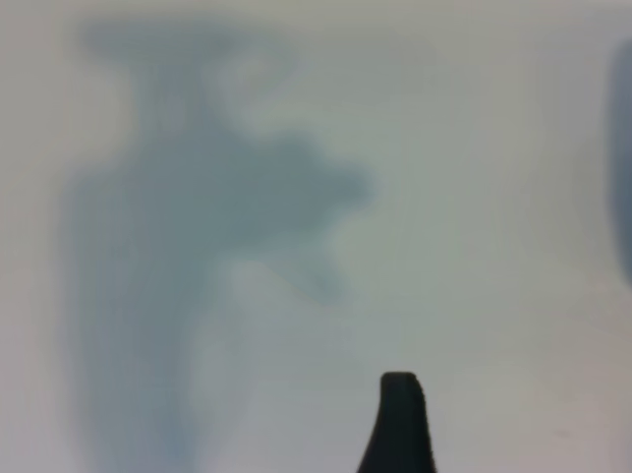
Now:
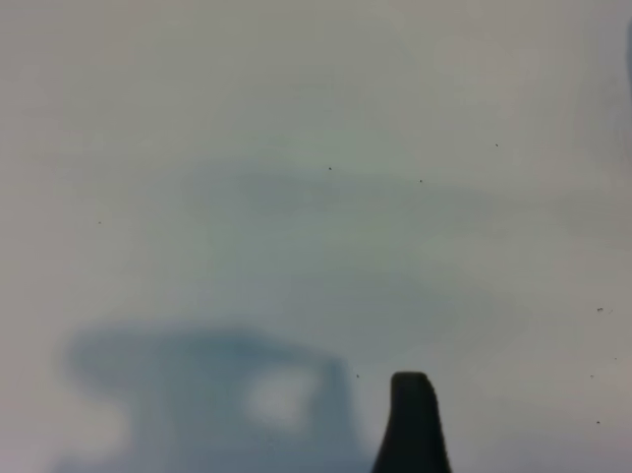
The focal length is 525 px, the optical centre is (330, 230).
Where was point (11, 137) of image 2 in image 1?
out of view
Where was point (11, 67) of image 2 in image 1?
out of view
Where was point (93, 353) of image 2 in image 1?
out of view
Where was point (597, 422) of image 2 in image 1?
out of view
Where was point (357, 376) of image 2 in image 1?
out of view
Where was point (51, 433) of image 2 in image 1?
out of view
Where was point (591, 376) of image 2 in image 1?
out of view
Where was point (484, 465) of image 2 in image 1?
out of view
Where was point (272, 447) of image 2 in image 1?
out of view
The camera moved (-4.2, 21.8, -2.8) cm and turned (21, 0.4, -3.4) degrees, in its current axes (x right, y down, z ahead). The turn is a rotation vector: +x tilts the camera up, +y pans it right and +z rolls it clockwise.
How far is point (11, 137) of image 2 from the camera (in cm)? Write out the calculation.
Match in image 1: out of view, so can't triangulate
Depth ≈ 33.1 cm
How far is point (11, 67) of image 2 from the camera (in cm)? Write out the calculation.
Match in image 1: out of view, so can't triangulate
Depth ≈ 35.0 cm
